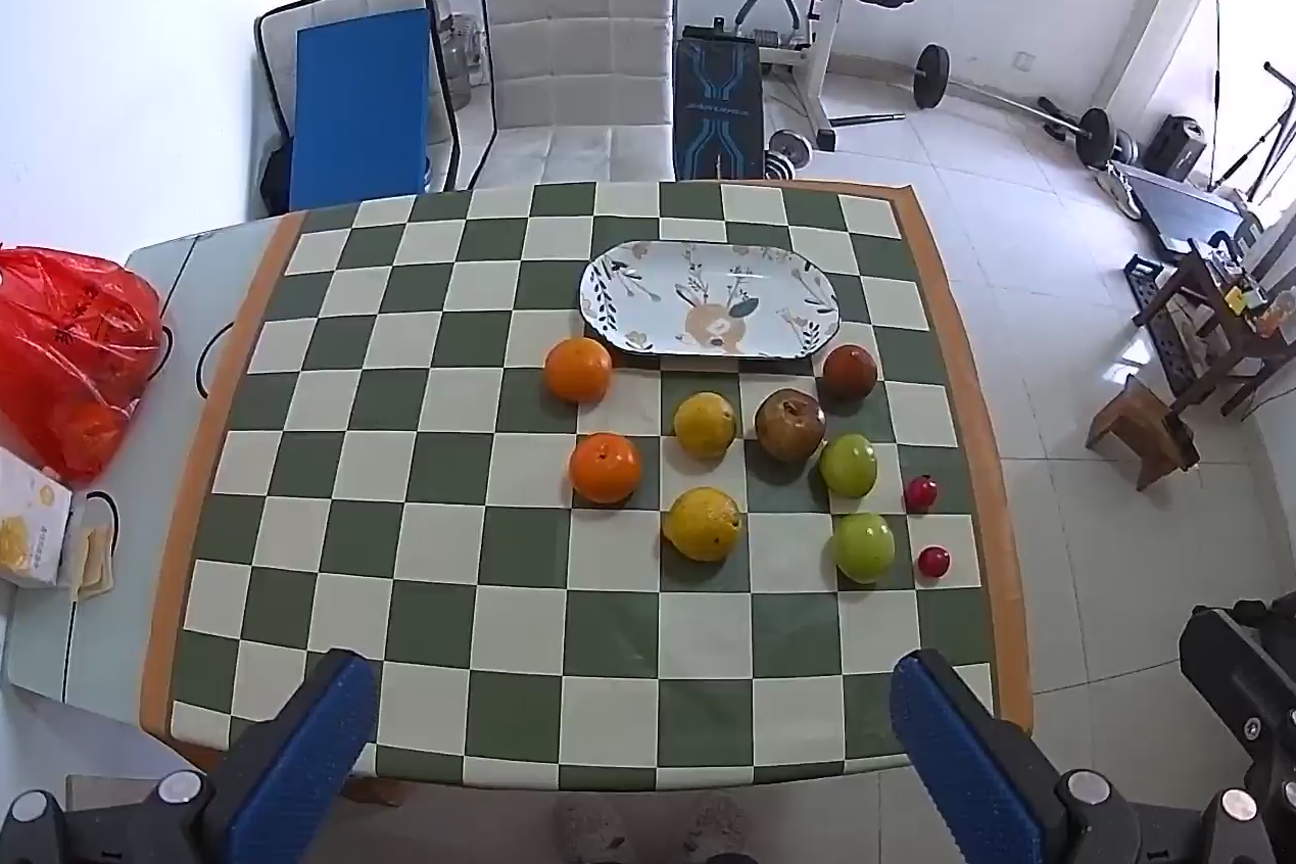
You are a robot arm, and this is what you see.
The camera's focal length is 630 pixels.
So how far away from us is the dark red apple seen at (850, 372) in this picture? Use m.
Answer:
Roughly 0.559 metres.
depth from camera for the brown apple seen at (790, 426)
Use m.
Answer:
Roughly 0.528 metres.
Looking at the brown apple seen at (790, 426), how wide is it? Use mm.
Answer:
Roughly 64 millimetres.
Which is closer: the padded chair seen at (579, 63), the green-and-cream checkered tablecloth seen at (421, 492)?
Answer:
The green-and-cream checkered tablecloth.
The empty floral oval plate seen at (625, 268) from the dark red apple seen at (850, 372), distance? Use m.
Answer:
Roughly 0.262 metres.
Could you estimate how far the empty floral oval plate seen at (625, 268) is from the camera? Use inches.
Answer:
Roughly 25.6 inches.
